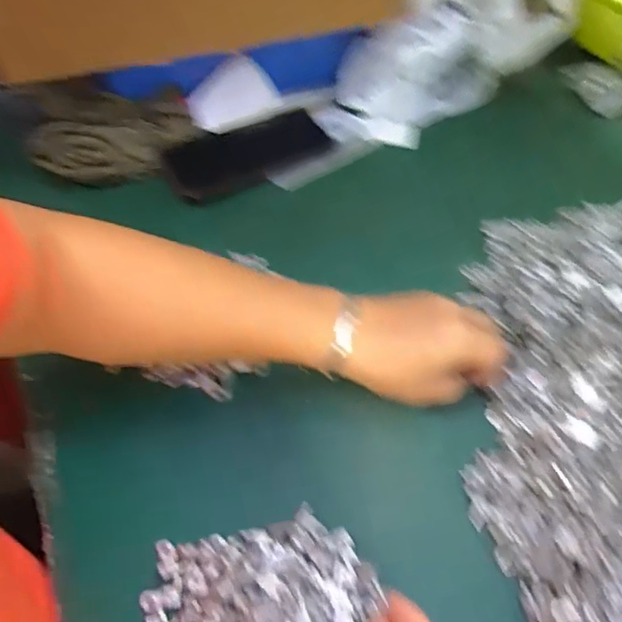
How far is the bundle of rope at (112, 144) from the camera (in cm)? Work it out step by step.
Edge pixels: (25, 145), (199, 130)
Actual span: about 17.1 cm
Apparent span = sqrt((199 - 25)^2 + (145 - 130)^2) = 175 px
Focal length: about 560 px
Distance = focal length * actual span / apparent span = 560 * 17.1 / 175 = 54.7 cm
